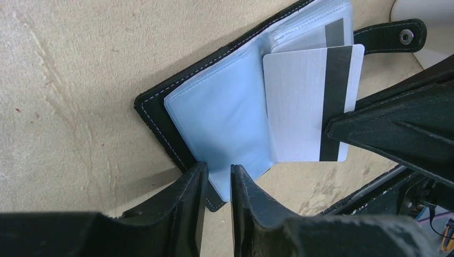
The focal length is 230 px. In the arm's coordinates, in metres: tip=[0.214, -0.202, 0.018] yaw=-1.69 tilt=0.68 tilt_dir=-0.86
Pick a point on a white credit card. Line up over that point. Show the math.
White credit card: pixel (299, 101)
Going straight down, the gripper lands at: (216, 164)
Error right in the image ≈ 0.052 m
Error up in the image ≈ 0.039 m
Image right, in the arm's axes = (cos(yaw), sin(yaw)) = (cos(-1.69), sin(-1.69)) = (-0.119, -0.993)
Image up, in the arm's axes = (-sin(yaw), cos(yaw)) = (0.993, -0.119)
Move = error right · image right + error up · image up = 0.052 · (-0.119, -0.993) + 0.039 · (0.993, -0.119) = (0.033, -0.056) m
Target = tip + move = (0.214, -0.202) + (0.033, -0.056) = (0.247, -0.258) m
Distance to move = √(0.033² + (-0.056)²) = 0.065 m
Lined up before moving (within 0.02 m)? 0.065 ≥ 0.02, so no
